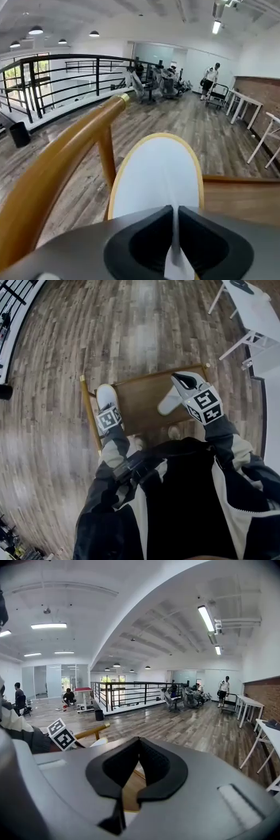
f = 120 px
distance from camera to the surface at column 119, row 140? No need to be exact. About 5 ft
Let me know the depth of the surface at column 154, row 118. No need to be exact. About 7 ft
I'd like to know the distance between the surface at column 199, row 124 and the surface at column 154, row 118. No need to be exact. About 3 ft
